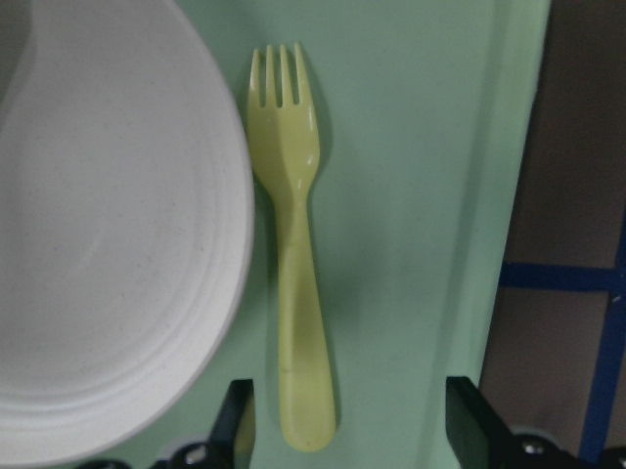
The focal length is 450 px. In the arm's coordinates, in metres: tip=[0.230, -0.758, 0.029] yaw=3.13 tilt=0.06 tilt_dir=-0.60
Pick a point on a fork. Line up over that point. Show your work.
Fork: pixel (284, 141)
Where the gripper would land: (348, 374)
Error right in the image ≈ -0.022 m
Error up in the image ≈ 0.093 m
Image right, in the arm's axes = (cos(yaw), sin(yaw)) = (cos(3.13), sin(3.13)) = (-1.000, 0.012)
Image up, in the arm's axes = (-sin(yaw), cos(yaw)) = (-0.012, -1.000)
Move = error right · image right + error up · image up = -0.022 · (-1.000, 0.012) + 0.093 · (-0.012, -1.000) = (0.021, -0.093) m
New position = tip + move = (0.230, -0.758) + (0.021, -0.093) = (0.251, -0.851) m
Length of the move = √(0.021² + (-0.093)²) = 0.095 m
Lined up before moving (within 0.02 m)? 0.095 ≥ 0.02, so no
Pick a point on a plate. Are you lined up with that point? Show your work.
Plate: pixel (127, 180)
Where the gripper would land: (348, 374)
Error right in the image ≈ -0.083 m
Error up in the image ≈ 0.080 m
Image right, in the arm's axes = (cos(yaw), sin(yaw)) = (cos(3.13), sin(3.13)) = (-1.000, 0.012)
Image up, in the arm's axes = (-sin(yaw), cos(yaw)) = (-0.012, -1.000)
Move = error right · image right + error up · image up = -0.083 · (-1.000, 0.012) + 0.080 · (-0.012, -1.000) = (0.082, -0.081) m
New position = tip + move = (0.230, -0.758) + (0.082, -0.081) = (0.312, -0.839) m
Length of the move = √(0.082² + (-0.081)²) = 0.115 m
Lined up (within 0.02 m)? 0.115 ≥ 0.02, so no
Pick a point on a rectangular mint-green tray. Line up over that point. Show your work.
Rectangular mint-green tray: pixel (424, 83)
Where the gripper would land: (348, 374)
Error right in the image ≈ 0.031 m
Error up in the image ≈ 0.112 m
Image right, in the arm's axes = (cos(yaw), sin(yaw)) = (cos(3.13), sin(3.13)) = (-1.000, 0.012)
Image up, in the arm's axes = (-sin(yaw), cos(yaw)) = (-0.012, -1.000)
Move = error right · image right + error up · image up = 0.031 · (-1.000, 0.012) + 0.112 · (-0.012, -1.000) = (-0.032, -0.112) m
New position = tip + move = (0.230, -0.758) + (-0.032, -0.112) = (0.198, -0.870) m
Length of the move = √((-0.032)² + (-0.112)²) = 0.116 m
Lined up before moving (within 0.02 m)? 0.116 ≥ 0.02, so no
